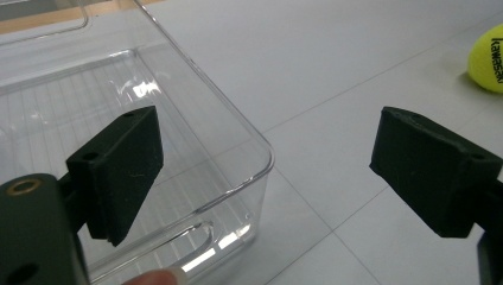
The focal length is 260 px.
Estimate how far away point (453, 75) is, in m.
0.28
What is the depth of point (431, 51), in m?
0.31
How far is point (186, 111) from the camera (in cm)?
22.6
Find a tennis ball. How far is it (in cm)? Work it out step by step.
Position in the image: (484, 58)
Endpoints: (485, 33), (485, 88)
Apparent span = 88 - 33 = 55 px
Physical span ≈ 5.2 cm
Depth = focal length × physical span / apparent span = 260 × 5.2 / 55 = 24.6 cm
